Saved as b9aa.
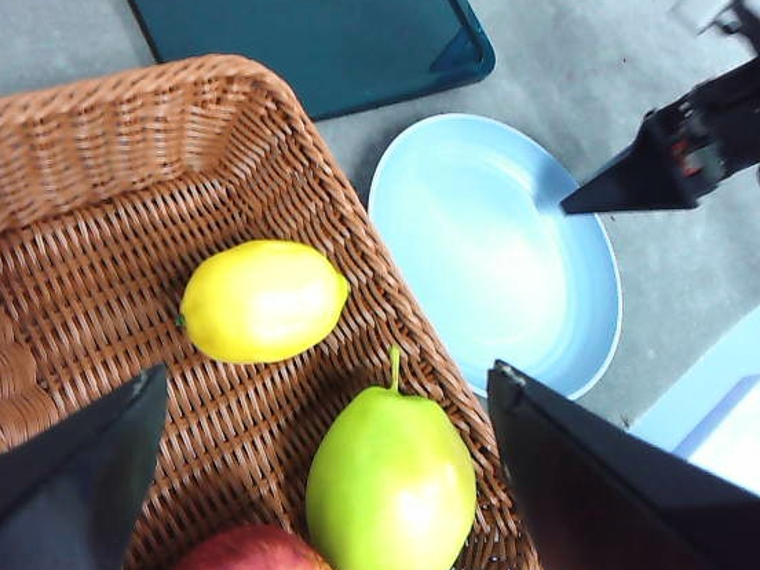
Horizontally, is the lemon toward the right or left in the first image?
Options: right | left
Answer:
left
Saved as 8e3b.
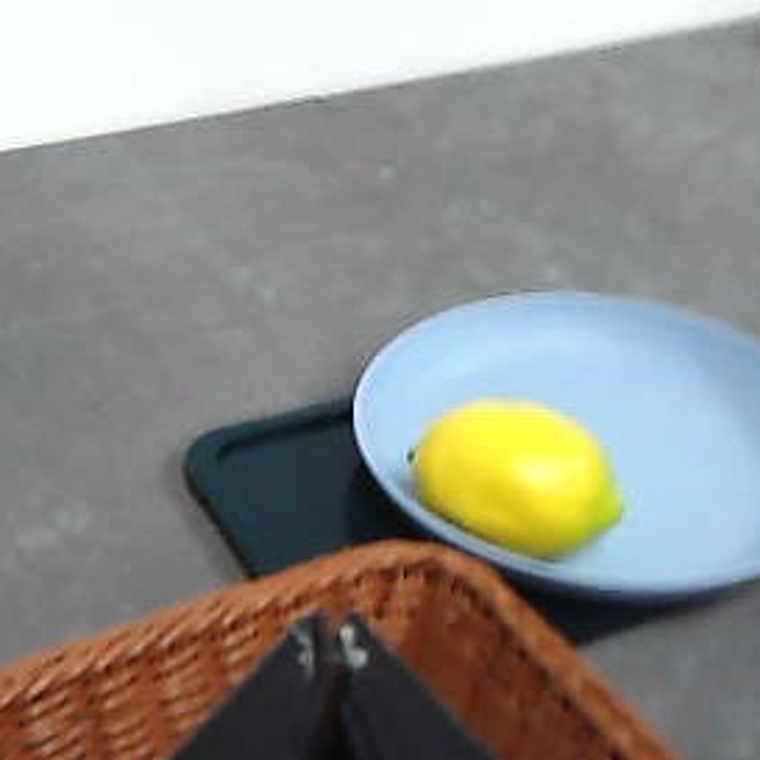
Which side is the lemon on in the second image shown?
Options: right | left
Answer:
right
